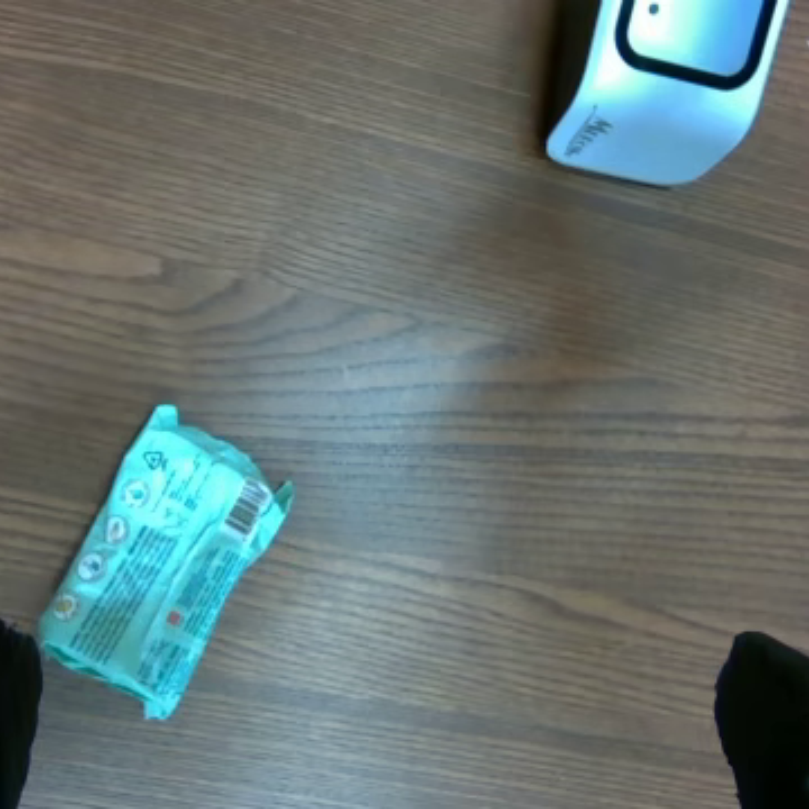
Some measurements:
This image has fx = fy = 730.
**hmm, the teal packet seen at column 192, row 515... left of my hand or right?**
The teal packet seen at column 192, row 515? left.

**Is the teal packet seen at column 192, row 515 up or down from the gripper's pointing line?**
You'd move down.

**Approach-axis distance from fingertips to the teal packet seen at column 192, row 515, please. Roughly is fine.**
21 cm forward.

